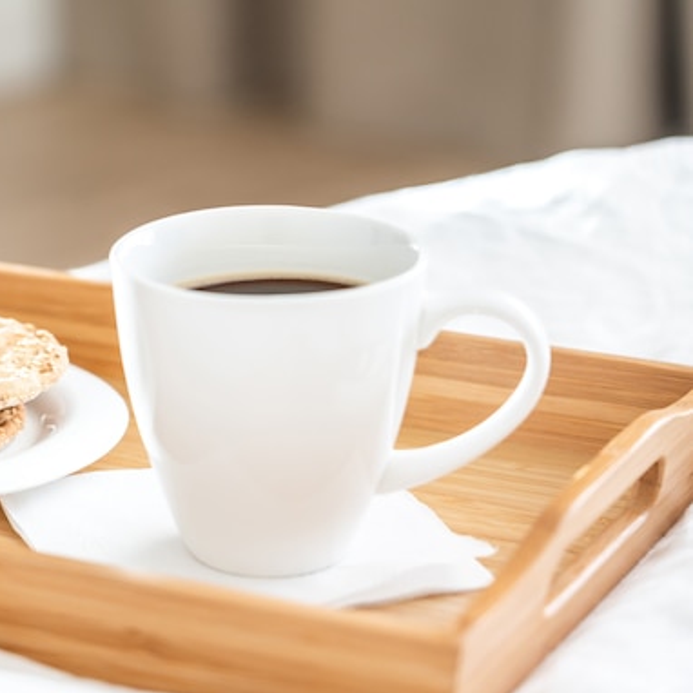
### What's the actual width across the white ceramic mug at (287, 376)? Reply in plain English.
I'd say 0.106 metres.

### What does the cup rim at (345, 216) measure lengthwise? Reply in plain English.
around 0.091 metres

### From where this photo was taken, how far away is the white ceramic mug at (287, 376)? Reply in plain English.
The camera is 0.711 metres from the white ceramic mug at (287, 376).

